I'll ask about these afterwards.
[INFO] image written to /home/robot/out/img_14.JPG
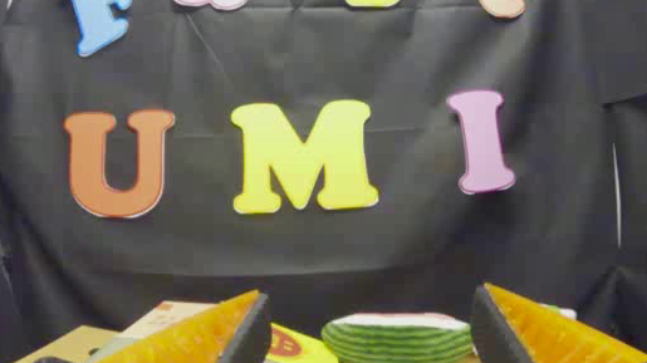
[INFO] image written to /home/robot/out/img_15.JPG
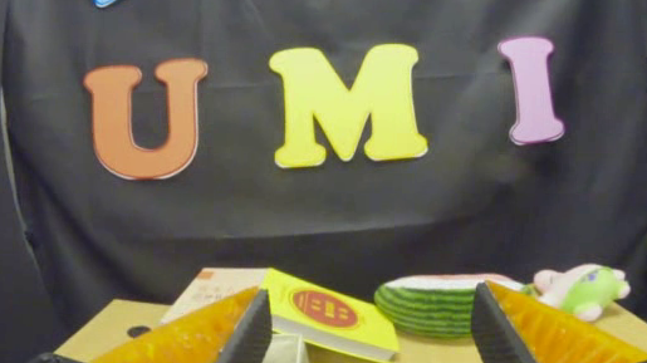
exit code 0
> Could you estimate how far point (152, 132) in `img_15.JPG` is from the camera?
924 mm
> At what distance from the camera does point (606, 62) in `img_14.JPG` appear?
917 mm
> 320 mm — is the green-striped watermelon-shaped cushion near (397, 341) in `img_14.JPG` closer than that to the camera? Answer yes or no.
No
